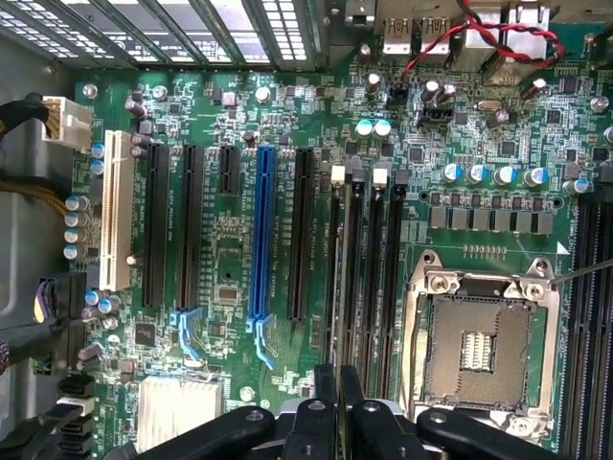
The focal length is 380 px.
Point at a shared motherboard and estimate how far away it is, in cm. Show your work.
Position in the image: (273, 225)
Endpoints: (67, 240), (604, 237)
Span in the image = sqrt((604 - 67)^2 + (240 - 237)^2) = 537 px
True span ≈ 28.4 cm
Distance from the camera = focal length * true span / span in the image = 380 * 28.4 / 537 = 20.1 cm
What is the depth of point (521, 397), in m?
0.20
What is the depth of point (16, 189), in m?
0.18
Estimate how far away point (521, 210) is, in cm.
19.1
